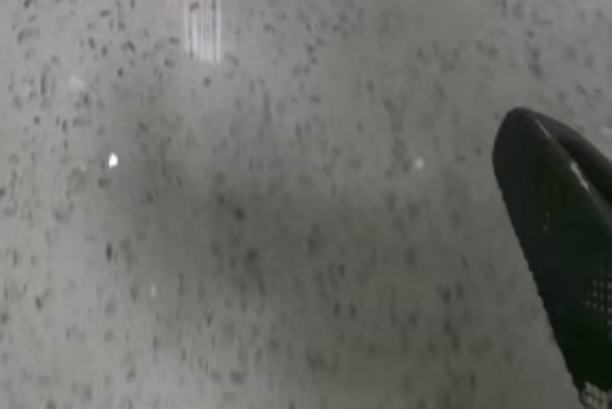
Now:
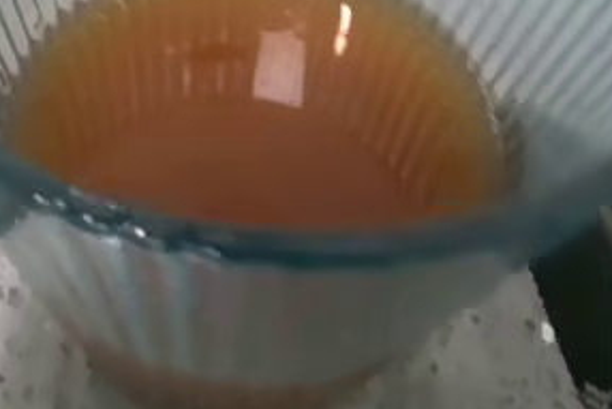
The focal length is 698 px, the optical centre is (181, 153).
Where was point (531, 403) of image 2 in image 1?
out of view
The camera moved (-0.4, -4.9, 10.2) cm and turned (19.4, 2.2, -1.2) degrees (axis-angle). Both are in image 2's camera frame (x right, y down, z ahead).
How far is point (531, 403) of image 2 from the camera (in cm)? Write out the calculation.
Match in image 1: out of view, so can't triangulate
Depth ≈ 14.0 cm
